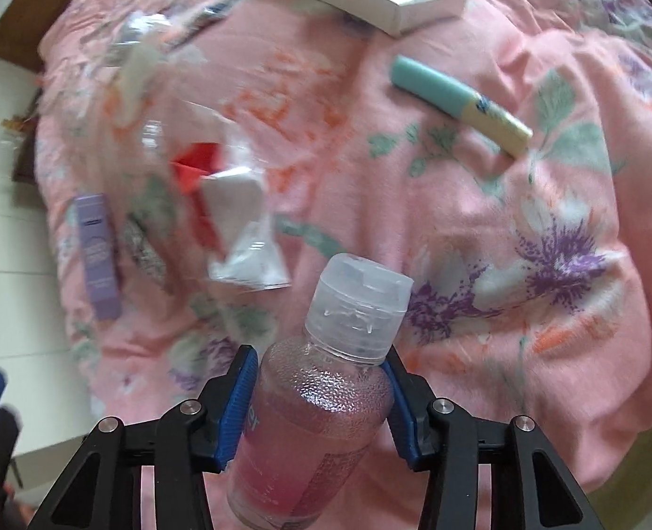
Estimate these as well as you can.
Measured in 3D, the distance from the spot at pixel column 340, row 240 to the spot at pixel column 261, row 265 is 36 mm.
Measured in 3D, the distance from the spot at pixel column 420, row 459 to the spot at pixel column 454, row 438 is 11 mm.
Measured in 3D, the distance from the spot at pixel column 120, row 283 to the spot at pixel column 297, row 248 is 255 mm.
From where the picture was taken, the spot at pixel column 120, row 283 is about 267 mm away.
Of the spot at pixel column 261, row 265 and the spot at pixel column 192, row 493, the lower depth value goes to the spot at pixel column 192, row 493.
Relative to the camera, the spot at pixel column 420, row 459 sits at a depth of 62 mm.
